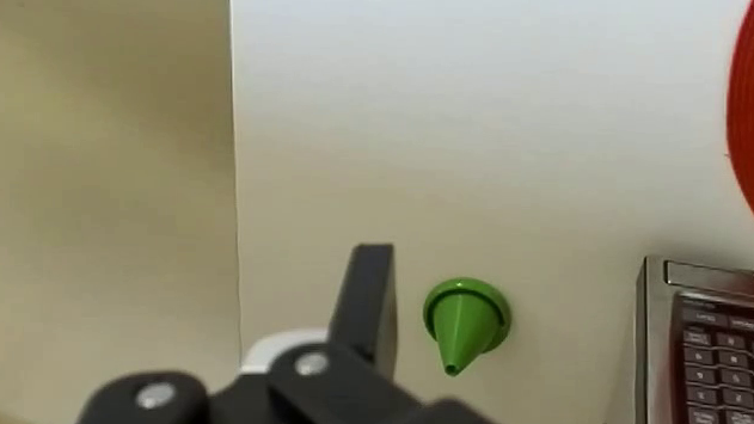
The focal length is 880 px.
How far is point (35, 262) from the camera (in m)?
0.830
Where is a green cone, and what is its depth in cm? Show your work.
Location: (466, 313)
Opposite edges: (431, 336), (506, 304)
Apparent size = sqrt((506 - 431)^2 + (336 - 304)^2) = 82 px
Physical size: about 6.3 cm
Depth = focal length * physical size / apparent size = 880 * 6.3 / 82 = 67.6 cm
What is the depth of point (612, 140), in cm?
60.8
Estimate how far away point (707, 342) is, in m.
0.537
